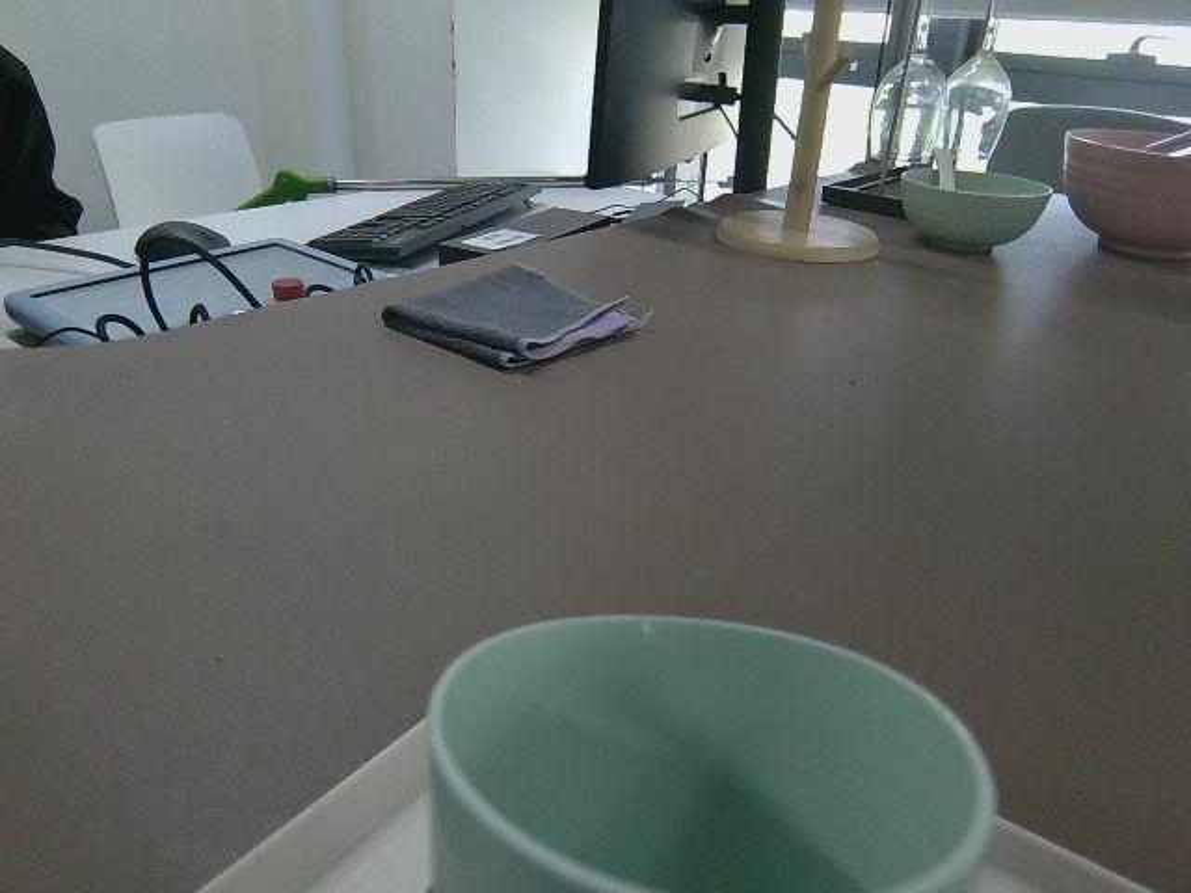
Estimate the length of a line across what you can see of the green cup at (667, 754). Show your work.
Actual size: about 8.4 cm
Opposite edges: (432, 754), (979, 754)
Size in pixels = 979 - 432 = 547 px
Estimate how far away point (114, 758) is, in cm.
24.0
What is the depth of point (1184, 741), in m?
0.262
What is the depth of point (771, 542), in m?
0.352
